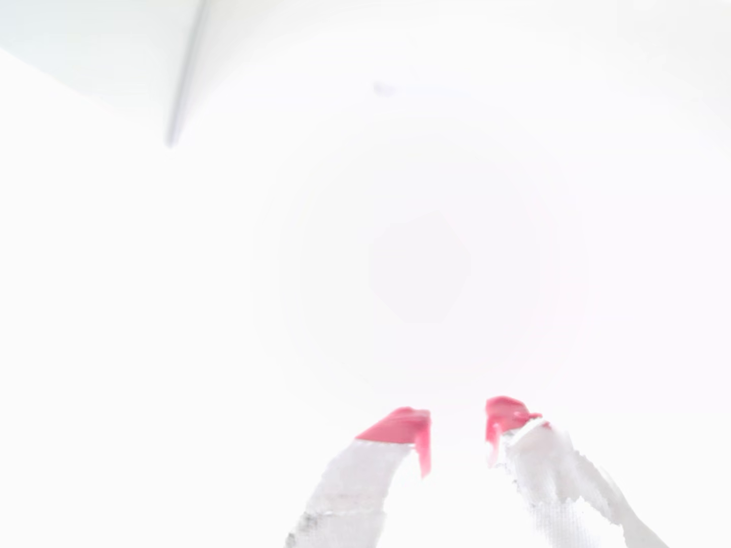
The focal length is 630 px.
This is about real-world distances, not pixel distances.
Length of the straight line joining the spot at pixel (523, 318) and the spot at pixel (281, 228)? approx 3.1 inches
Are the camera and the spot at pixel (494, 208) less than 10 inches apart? yep
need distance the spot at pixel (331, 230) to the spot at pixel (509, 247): About 2.1 inches.
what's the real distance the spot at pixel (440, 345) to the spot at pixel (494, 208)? They're about 1.7 inches apart.
